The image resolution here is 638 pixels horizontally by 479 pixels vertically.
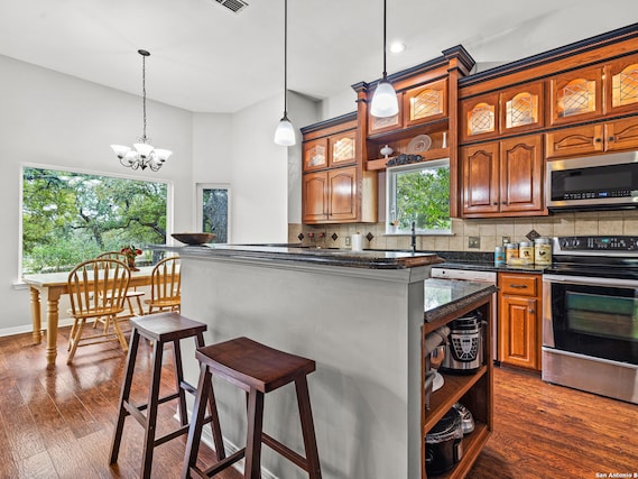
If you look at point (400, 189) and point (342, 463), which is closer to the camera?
point (342, 463)

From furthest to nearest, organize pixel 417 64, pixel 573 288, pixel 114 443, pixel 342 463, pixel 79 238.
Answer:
pixel 79 238
pixel 417 64
pixel 573 288
pixel 114 443
pixel 342 463

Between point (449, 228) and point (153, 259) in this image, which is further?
point (153, 259)

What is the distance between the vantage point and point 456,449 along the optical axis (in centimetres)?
141

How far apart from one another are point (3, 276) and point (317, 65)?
4347mm

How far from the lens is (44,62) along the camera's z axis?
13.4 ft

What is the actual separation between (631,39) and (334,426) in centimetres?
330

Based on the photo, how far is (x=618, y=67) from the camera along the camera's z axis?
2410 millimetres

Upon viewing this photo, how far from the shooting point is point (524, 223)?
3.14m

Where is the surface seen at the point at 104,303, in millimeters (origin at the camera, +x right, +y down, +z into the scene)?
(-2052, 615, 3308)

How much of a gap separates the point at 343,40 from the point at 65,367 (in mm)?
4040

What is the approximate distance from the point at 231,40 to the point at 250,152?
1.86 meters

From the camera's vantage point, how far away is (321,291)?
1.33m

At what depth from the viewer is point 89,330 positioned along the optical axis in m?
4.13

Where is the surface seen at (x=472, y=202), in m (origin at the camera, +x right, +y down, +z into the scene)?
(1.51, -0.36, 3.20)

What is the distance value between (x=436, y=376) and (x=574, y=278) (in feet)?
5.57

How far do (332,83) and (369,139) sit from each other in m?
1.03

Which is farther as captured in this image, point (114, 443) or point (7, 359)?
point (7, 359)

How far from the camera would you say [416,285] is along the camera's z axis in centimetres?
108

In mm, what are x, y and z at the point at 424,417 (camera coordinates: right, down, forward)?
(354, 597, 1104)

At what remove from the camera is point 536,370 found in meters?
2.61

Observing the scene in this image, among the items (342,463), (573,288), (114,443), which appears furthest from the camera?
(573,288)

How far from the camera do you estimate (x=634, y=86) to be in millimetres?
2350
